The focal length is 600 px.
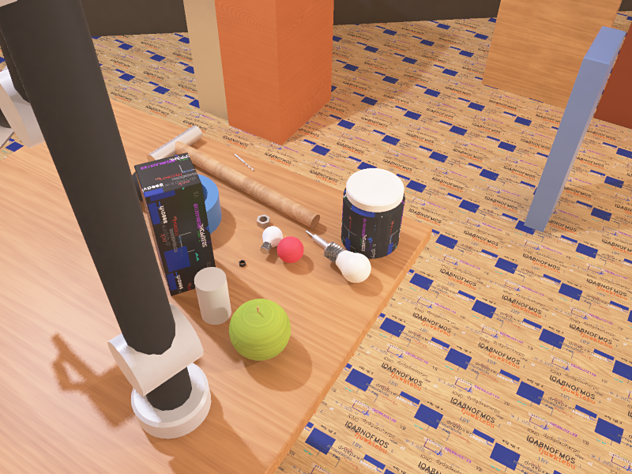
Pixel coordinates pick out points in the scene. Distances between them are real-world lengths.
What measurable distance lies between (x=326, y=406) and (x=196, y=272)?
3.468 feet

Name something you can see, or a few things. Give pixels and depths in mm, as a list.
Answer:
- bulb (348, 262): 843 mm
- ball (290, 250): 865 mm
- hammer (233, 176): 997 mm
- box (176, 219): 755 mm

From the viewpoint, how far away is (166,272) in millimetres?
811

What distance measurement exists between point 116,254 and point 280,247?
1.262 ft

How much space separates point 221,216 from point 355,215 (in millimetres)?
238

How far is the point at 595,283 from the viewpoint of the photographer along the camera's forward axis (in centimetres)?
211.1

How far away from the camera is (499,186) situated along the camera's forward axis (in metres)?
2.477

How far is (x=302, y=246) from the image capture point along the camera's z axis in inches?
34.53

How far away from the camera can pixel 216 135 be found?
8.888 ft

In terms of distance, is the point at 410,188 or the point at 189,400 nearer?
the point at 189,400

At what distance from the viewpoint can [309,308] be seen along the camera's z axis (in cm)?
83.4

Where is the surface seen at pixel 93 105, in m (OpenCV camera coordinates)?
(-0.156, -0.092, 0.417)

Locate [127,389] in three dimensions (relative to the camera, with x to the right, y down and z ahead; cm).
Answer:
(-23.5, 19.0, 74.3)

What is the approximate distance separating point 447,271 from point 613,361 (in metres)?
0.599

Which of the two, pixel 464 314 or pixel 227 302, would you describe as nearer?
pixel 227 302

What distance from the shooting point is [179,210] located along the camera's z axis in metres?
0.748

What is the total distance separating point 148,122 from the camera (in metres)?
1.145

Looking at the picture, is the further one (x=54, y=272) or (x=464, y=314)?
(x=464, y=314)
